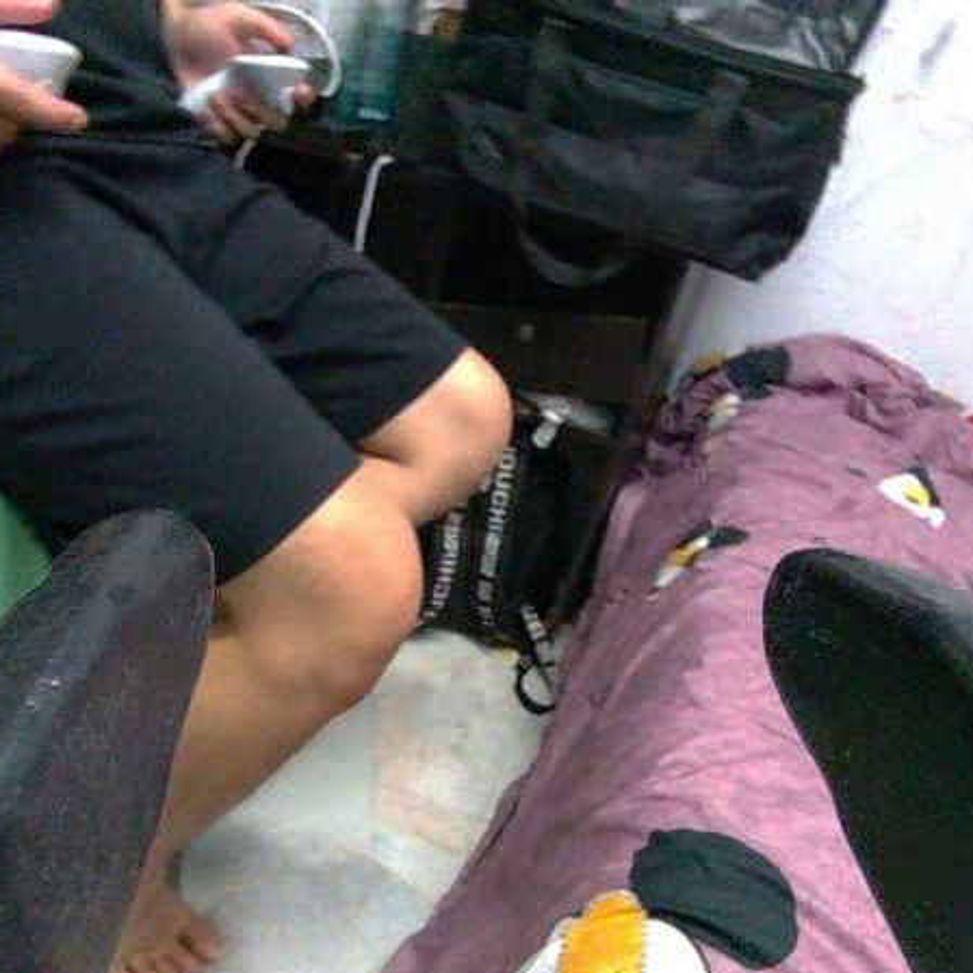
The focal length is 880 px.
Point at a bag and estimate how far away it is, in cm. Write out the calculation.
Pixel: (677, 128)
Opposite edges: (449, 143), (839, 143)
Size in pixels = 839 - 449 = 390 px
Real size ~ 41.5 cm
Depth = focal length * real size / size in pixels = 880 * 41.5 / 390 = 93.6 cm
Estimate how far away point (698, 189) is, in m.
0.916
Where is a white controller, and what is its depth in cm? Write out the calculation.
Pixel: (271, 76)
Opposite edges: (196, 84), (302, 84)
Size in pixels = 302 - 196 = 106 px
Real size ~ 8.8 cm
Depth = focal length * real size / size in pixels = 880 * 8.8 / 106 = 73.1 cm
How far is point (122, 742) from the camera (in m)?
0.073
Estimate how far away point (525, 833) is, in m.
0.764
